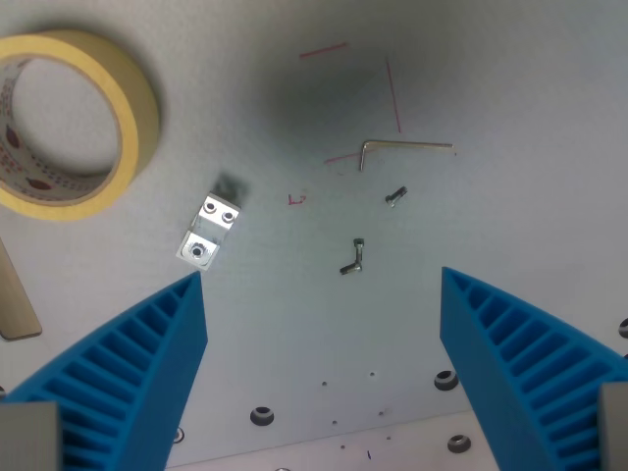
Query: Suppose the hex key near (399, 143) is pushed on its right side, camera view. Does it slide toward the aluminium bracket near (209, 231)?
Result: yes
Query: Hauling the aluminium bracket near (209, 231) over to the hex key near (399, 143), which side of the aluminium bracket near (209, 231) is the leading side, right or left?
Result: right
